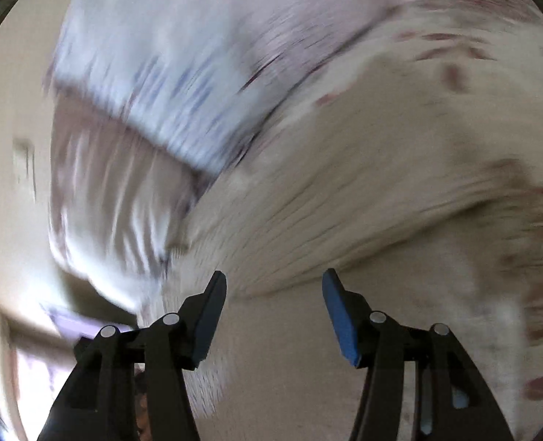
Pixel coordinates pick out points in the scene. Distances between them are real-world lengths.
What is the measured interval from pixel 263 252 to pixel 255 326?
0.068m

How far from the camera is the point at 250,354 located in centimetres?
17.9

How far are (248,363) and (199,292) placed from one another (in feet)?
0.452

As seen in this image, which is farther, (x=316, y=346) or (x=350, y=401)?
(x=316, y=346)

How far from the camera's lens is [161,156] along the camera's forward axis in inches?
11.77

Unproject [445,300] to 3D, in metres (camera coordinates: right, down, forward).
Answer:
(0.090, 0.042, 0.085)

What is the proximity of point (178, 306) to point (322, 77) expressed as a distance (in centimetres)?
39.7

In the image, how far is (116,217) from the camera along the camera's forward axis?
30.6 cm

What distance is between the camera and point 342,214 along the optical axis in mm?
156

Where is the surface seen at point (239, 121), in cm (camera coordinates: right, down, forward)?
(-3.8, -11.7, 24.6)

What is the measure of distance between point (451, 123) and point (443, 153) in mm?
25

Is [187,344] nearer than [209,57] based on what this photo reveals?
Yes

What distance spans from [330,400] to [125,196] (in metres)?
0.359

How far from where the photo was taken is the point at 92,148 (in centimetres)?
24.9

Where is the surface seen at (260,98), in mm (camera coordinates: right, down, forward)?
(-13, -138, 228)

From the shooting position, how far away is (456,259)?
8.7cm

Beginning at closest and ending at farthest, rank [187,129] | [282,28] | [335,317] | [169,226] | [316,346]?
1. [335,317]
2. [316,346]
3. [282,28]
4. [187,129]
5. [169,226]

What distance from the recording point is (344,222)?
0.153 metres

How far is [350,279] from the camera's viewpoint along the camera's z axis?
0.451ft

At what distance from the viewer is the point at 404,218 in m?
0.120

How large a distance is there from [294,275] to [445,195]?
0.395 feet

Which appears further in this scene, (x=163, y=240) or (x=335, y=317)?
(x=163, y=240)

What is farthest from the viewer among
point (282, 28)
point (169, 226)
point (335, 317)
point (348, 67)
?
point (169, 226)
